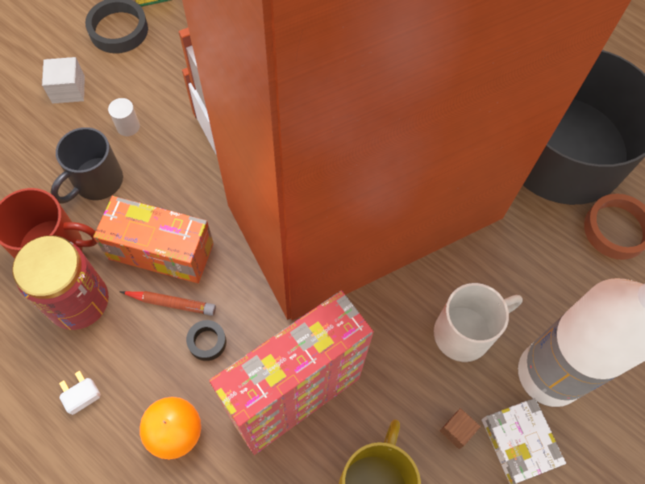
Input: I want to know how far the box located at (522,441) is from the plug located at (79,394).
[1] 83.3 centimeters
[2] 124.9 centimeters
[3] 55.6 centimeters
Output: [3] 55.6 centimeters
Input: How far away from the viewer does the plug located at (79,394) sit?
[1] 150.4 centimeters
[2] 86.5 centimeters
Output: [2] 86.5 centimeters
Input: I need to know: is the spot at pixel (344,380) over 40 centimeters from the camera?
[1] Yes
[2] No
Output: [1] Yes
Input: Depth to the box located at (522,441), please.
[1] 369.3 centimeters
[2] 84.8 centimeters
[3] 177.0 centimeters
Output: [2] 84.8 centimeters
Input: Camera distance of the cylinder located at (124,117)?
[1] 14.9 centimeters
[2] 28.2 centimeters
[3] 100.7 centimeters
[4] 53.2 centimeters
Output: [3] 100.7 centimeters
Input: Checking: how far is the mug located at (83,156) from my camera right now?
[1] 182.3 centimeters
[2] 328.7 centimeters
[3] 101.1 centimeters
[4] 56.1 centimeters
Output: [3] 101.1 centimeters
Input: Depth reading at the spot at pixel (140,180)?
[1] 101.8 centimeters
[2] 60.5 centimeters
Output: [1] 101.8 centimeters
